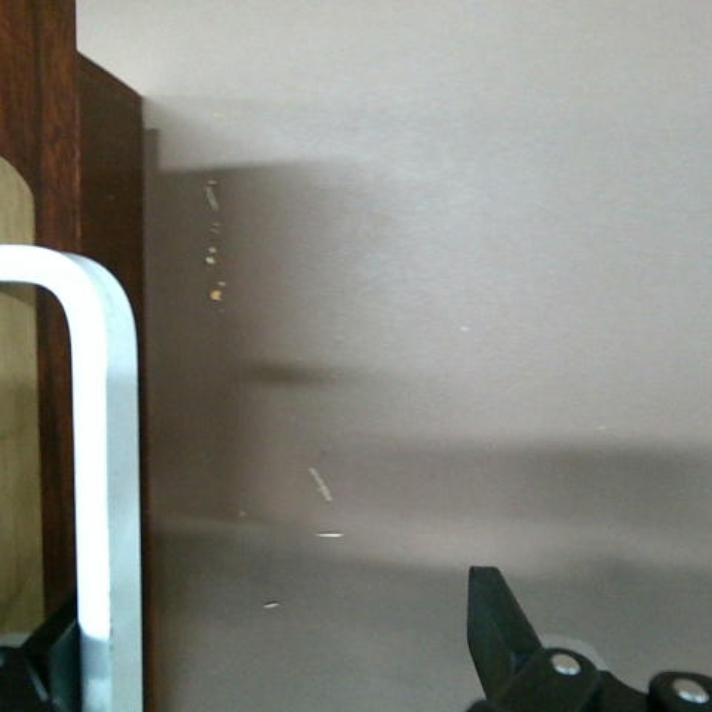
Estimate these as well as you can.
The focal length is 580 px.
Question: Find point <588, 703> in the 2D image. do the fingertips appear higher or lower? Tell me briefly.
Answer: In the 2D image, the fingertips appear higher than point <588, 703>.

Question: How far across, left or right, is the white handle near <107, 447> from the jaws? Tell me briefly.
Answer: 3.6 centimetres left.

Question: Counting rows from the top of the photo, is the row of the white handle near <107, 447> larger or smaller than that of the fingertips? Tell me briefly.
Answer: The row number is smaller for the white handle near <107, 447>.

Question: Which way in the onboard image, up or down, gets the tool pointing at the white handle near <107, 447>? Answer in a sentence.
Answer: That's a move up.

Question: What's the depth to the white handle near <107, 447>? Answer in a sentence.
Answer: It's about 11.5 centimetres away.

